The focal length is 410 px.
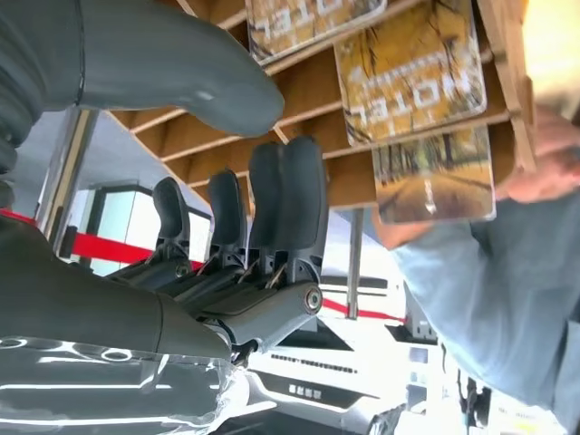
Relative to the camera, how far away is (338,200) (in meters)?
0.238

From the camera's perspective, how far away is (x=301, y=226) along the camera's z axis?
0.150m

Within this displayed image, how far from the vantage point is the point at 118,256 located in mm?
1108

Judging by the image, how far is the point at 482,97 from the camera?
0.142m

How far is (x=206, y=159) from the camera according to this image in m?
0.277

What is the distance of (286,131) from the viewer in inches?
8.56
